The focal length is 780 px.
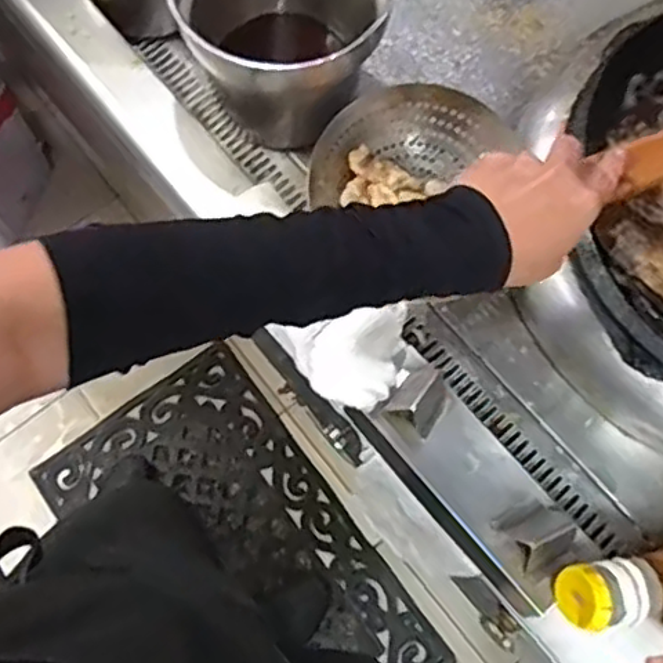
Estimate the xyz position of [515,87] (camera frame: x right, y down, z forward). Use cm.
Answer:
(22.9, -30.9, 97.5)

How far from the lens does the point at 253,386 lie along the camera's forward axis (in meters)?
1.565

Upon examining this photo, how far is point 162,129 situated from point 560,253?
577 mm

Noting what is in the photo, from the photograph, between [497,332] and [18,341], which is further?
[497,332]

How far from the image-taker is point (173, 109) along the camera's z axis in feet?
2.993

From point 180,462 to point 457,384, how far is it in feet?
2.626

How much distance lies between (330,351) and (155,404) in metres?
0.872

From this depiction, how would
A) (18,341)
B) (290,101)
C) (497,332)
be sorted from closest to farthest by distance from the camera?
(18,341), (290,101), (497,332)

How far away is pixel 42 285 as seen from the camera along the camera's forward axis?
359 mm

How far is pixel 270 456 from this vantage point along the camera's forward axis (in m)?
1.542

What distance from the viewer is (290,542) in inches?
59.14

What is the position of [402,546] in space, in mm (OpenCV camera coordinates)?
(82, 256, 985)

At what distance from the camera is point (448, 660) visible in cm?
146.0

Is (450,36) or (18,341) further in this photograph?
(450,36)

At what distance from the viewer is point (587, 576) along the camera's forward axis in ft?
2.298

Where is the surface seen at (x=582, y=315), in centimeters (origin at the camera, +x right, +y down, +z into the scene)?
(29.6, -2.3, 96.3)

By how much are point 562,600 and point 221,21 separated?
2.356 ft

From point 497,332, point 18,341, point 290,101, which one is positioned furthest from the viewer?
point 497,332

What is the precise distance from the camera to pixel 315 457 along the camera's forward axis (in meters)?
1.543

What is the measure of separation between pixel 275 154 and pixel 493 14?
0.340 m

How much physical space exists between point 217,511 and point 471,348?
0.781m

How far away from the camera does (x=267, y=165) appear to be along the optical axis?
947mm
